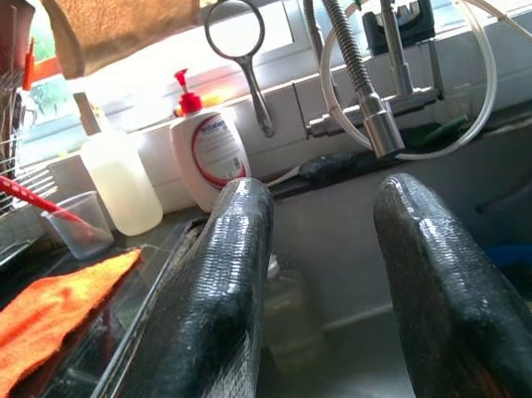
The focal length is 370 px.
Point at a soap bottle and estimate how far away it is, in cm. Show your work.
Pixel: (208, 149)
Endpoints: (173, 150), (234, 125)
Size in pixels = sqrt((234 - 173)^2 + (150 - 125)^2) = 66 px
Real size: about 8.5 cm
Distance = focal length * real size / size in pixels = 370 * 8.5 / 66 = 47.7 cm
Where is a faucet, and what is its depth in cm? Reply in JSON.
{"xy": [379, 120], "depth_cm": 27.2}
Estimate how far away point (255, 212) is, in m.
0.08
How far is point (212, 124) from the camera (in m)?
0.47
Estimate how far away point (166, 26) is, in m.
0.48
